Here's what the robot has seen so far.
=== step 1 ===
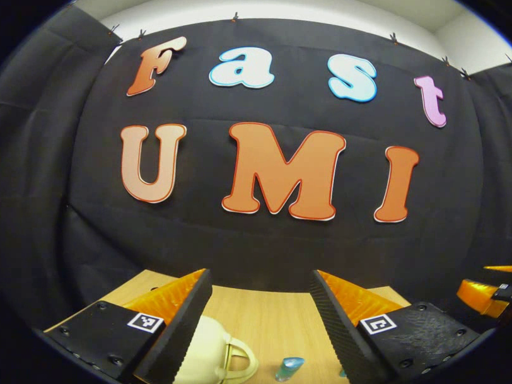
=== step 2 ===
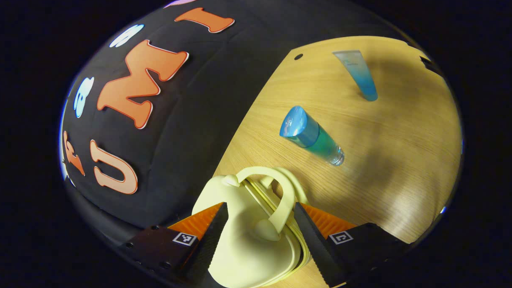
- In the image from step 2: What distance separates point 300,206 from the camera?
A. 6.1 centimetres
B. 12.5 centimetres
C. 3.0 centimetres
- B.
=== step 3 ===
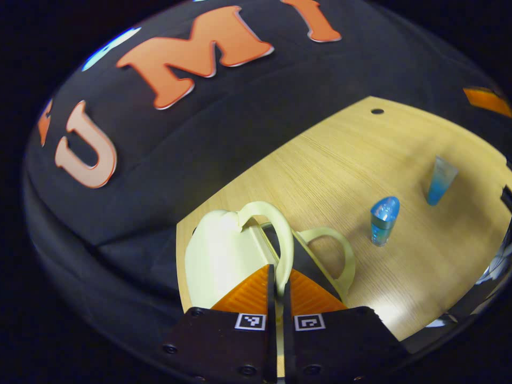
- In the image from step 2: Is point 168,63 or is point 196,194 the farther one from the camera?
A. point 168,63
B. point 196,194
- B.
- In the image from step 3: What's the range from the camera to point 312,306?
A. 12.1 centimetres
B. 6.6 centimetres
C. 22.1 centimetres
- B.
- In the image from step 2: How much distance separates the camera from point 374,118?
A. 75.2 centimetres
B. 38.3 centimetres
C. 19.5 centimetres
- C.
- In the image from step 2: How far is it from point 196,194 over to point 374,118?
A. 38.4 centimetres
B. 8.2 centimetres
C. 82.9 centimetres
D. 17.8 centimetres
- C.
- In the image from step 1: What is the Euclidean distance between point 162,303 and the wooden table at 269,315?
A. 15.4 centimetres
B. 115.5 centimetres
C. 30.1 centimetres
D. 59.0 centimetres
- D.
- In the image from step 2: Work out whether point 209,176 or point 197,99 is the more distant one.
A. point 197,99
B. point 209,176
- B.
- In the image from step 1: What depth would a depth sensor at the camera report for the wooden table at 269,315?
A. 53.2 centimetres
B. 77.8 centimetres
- A.
